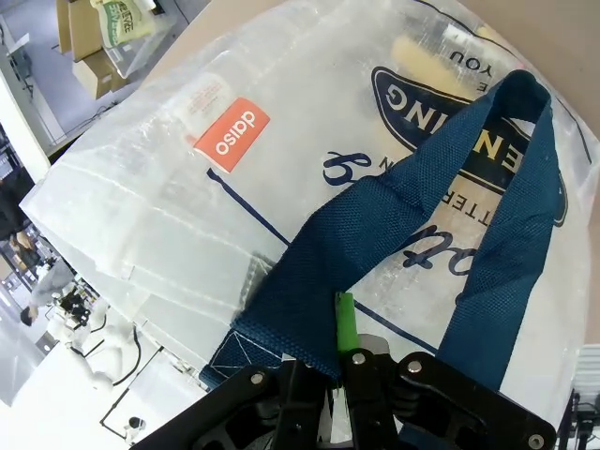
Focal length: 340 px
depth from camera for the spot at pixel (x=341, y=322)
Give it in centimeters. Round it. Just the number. 12
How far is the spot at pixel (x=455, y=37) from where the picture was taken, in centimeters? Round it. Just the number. 22
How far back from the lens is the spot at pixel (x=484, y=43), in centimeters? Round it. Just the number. 21
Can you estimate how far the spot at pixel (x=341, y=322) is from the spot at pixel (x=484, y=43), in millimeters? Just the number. 244
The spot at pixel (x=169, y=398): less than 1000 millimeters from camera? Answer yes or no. No
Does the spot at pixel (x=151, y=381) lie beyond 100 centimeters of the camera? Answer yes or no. Yes
